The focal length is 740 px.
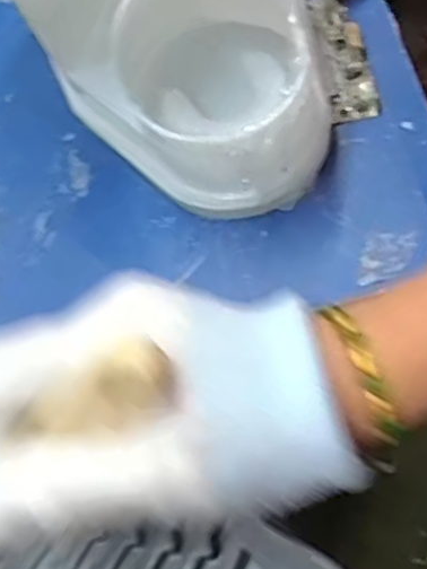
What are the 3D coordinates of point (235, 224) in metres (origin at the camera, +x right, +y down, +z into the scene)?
(0.012, -0.031, 0.380)

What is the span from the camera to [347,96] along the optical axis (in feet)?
1.302

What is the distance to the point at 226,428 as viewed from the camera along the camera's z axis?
22.0 cm

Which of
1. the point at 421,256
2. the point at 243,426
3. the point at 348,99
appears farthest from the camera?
the point at 348,99

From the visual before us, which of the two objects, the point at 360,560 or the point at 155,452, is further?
the point at 360,560

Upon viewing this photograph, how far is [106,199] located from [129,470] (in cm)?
20.8

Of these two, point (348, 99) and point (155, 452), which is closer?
point (155, 452)

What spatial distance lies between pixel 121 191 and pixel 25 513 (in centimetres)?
20.8

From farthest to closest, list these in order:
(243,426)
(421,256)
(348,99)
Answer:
(348,99)
(421,256)
(243,426)

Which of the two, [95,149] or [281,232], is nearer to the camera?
[281,232]

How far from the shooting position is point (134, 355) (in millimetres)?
209

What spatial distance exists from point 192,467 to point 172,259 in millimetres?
169

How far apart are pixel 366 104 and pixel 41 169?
184 millimetres

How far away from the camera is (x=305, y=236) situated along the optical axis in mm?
368

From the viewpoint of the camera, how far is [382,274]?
0.347 metres

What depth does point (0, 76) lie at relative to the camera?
18.22 inches

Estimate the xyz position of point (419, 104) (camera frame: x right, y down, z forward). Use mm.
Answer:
(114, -99, 389)

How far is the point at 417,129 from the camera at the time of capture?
384mm

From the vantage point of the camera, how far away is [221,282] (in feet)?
1.191

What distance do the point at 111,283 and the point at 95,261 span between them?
0.017 metres

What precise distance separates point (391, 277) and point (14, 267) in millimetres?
189

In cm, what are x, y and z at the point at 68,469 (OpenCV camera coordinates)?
(-4.1, 5.2, 22.9)

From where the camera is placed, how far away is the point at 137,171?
0.398 metres
